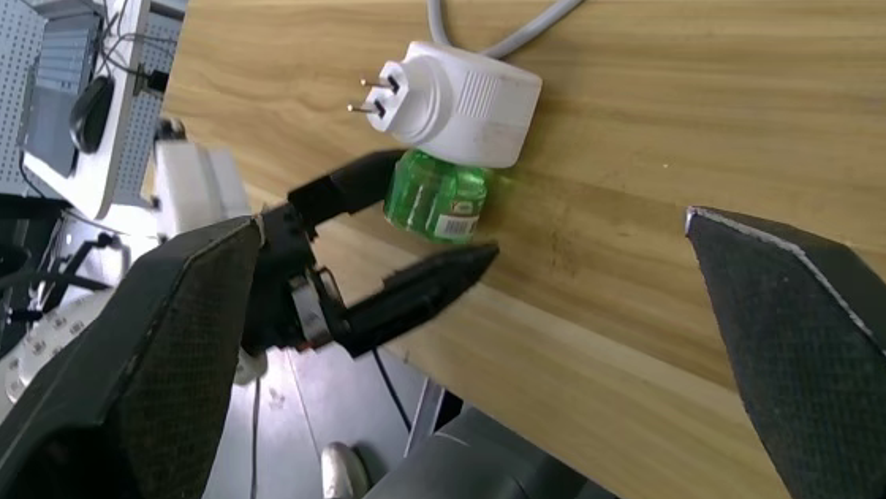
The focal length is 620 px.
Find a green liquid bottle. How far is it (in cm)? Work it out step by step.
Position in the image: (434, 200)
Opposite edges: (391, 183), (480, 211)
Size in pixels = sqrt((480 - 391)^2 + (211 - 183)^2) = 93 px
Real size ≈ 4.2 cm
Distance = focal length * real size / size in pixels = 620 * 4.2 / 93 = 28.0 cm
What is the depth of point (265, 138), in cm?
44.7
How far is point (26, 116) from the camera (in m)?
1.141
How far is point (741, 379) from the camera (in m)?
0.090
